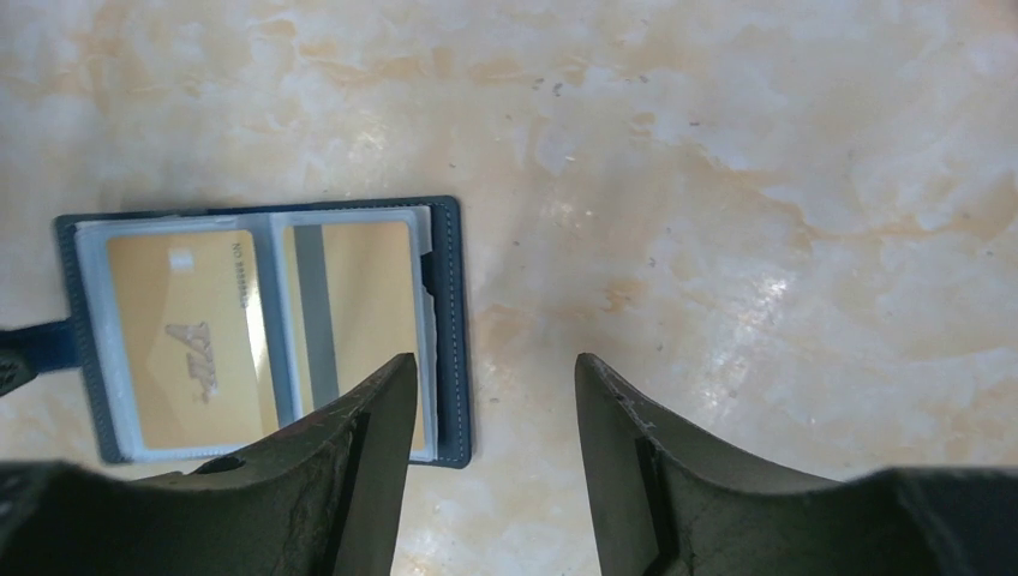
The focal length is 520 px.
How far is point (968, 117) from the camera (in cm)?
15.2
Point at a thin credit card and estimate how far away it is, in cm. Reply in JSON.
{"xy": [185, 275], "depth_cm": 20.5}
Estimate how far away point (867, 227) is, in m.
0.163
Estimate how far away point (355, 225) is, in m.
0.193
